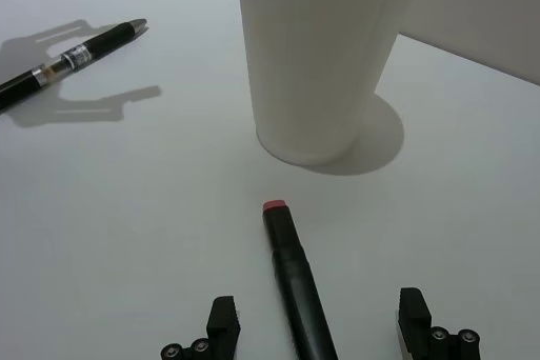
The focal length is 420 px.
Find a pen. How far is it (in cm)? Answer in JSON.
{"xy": [294, 266], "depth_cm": 19.5}
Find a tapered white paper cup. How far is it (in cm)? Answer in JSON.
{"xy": [324, 47], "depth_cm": 18.7}
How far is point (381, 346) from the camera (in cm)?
19.5
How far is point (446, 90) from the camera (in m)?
0.327
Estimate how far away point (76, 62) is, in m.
0.287
